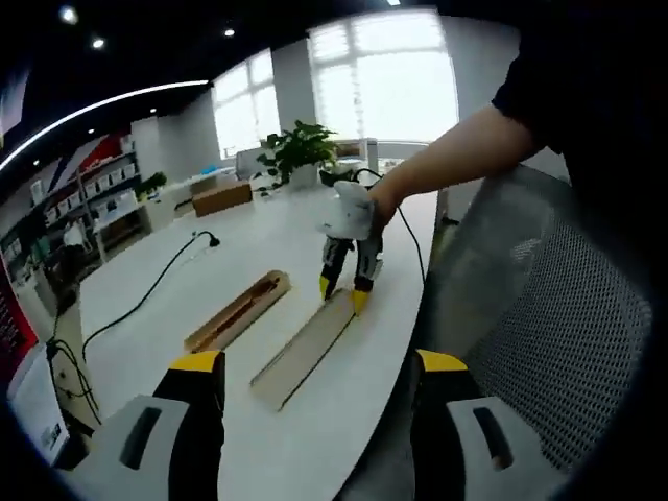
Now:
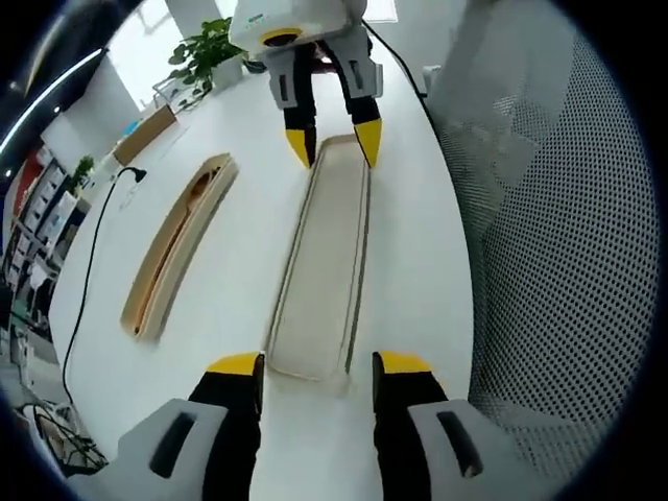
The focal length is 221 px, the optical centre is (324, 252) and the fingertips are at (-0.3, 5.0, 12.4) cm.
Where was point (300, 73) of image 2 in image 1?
[340, 250]
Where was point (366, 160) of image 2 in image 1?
[354, 311]
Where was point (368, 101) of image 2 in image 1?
[367, 280]
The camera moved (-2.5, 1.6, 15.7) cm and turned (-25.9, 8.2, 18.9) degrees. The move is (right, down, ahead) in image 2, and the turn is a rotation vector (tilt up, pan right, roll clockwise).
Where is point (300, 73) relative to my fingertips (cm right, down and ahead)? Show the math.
Same point in image 1: (340, 250)
Lens distortion: too large to triangulate
Estimated depth ~ 14.5 cm
Right of the camera ~ -2.2 cm
Down from the camera ~ -15.6 cm
From the fingertips = (right, down, depth) - fingertips = (-2.2, -15.6, 14.5) - (-0.3, 5.0, 12.4) = (-1.9, -20.6, 2.1) cm
Is that point where the fingertips would close? no
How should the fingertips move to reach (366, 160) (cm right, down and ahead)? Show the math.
Same point in image 1: (354, 311)
Lens distortion: too large to triangulate
Estimated depth ~ 18.5 cm
Right of the camera ~ 3.8 cm
Down from the camera ~ -8.3 cm
From the fingertips = (right, down, depth) - fingertips = (3.8, -8.3, 18.5) - (-0.3, 5.0, 12.4) = (4.1, -13.3, 6.1) cm
Is that point where the fingertips would close? no
